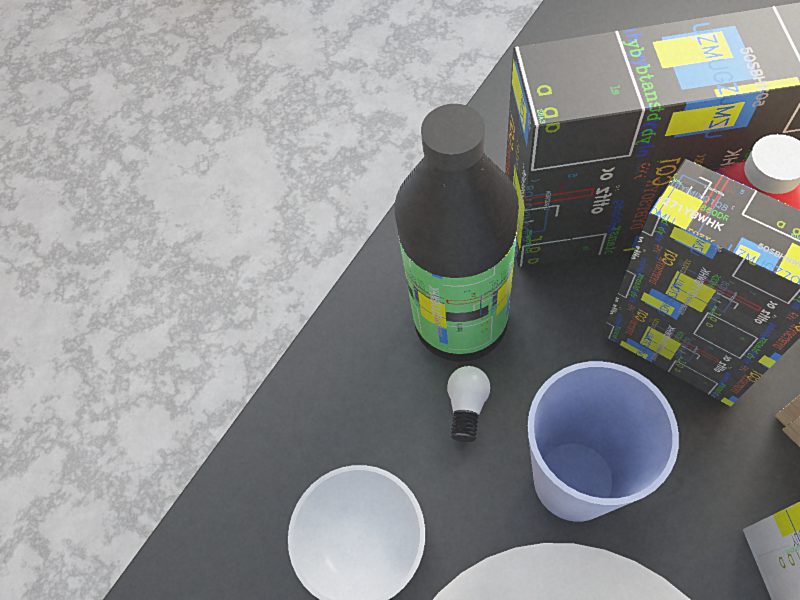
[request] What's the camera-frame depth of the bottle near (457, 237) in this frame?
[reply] About 37.2 cm
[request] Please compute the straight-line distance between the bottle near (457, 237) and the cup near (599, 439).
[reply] About 17.4 cm
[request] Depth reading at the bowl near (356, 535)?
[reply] About 46.1 cm
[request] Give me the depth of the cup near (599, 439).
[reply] About 45.4 cm
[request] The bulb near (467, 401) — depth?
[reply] About 47.2 cm
